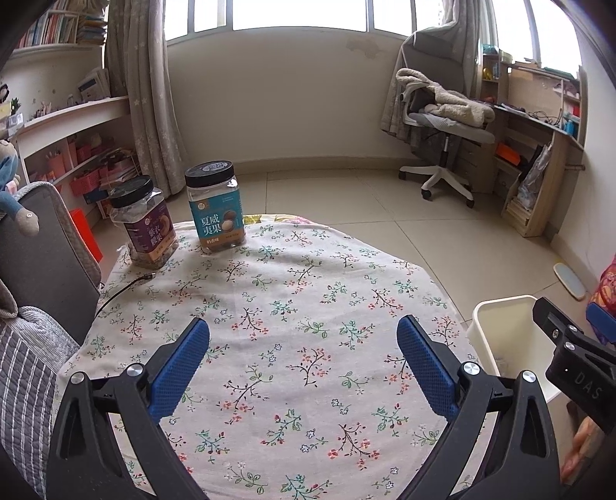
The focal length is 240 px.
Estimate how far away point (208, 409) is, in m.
0.219
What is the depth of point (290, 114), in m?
1.365
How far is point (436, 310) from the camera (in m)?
0.325
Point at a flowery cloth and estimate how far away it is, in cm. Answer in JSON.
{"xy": [304, 401], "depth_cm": 23.4}
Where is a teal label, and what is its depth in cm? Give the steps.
Pixel: (219, 221)
Endpoints: (195, 224), (242, 213)
Size in the image = √((242 - 195)² + (224 - 213)²) = 48 px
Physical size ≈ 8.9 cm
Distance = focal length × physical size / size in the image = 240 × 8.9 / 48 = 44.5 cm
